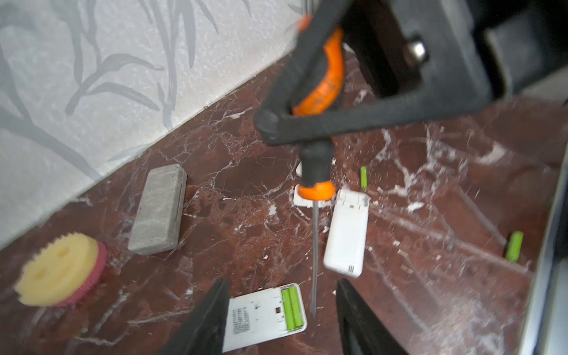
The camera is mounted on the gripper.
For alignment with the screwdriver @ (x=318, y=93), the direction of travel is right.
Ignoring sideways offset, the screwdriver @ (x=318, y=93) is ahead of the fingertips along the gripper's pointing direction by 3 centimetres.
